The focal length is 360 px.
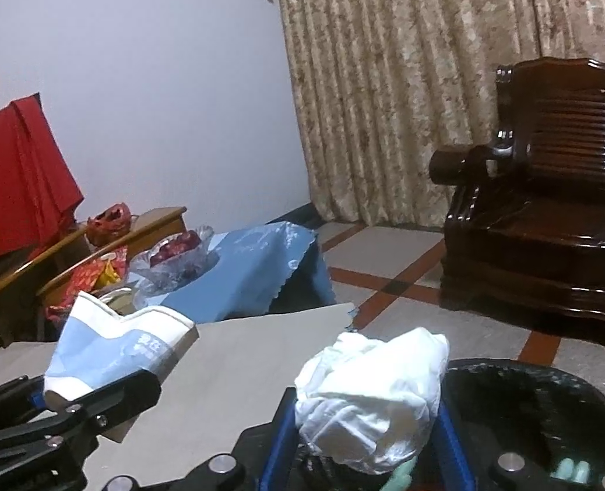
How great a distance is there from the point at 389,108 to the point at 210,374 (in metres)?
2.036

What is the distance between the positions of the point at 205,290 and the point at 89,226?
40.45 inches

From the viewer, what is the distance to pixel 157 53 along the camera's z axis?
1878 millimetres

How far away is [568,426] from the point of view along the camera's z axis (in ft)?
0.838

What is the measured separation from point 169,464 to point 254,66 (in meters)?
2.557

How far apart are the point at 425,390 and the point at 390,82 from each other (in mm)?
2264

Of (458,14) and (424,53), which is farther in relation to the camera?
(424,53)

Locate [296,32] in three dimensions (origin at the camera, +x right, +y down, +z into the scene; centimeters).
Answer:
(-11.3, -162.5, 238.8)

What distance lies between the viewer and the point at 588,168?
1.155 metres

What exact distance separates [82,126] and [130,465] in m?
1.893

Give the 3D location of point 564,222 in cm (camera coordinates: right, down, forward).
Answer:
(91.7, -12.0, 103.1)

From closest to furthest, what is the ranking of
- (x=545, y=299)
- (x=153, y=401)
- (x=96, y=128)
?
(x=153, y=401) < (x=545, y=299) < (x=96, y=128)

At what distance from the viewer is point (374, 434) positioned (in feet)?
0.296

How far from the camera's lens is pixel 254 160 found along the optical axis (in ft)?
8.167

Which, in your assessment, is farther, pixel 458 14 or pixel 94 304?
pixel 458 14

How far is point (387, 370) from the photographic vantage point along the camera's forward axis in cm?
9.7

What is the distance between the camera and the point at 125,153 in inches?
73.19

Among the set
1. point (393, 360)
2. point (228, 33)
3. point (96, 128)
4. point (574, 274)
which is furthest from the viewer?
point (228, 33)

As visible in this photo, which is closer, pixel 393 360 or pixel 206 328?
pixel 393 360

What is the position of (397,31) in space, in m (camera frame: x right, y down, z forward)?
(0.501, -1.339, 1.861)

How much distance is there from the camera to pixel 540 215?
3.706 feet

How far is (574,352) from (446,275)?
22.38 inches

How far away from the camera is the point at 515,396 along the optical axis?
309 millimetres
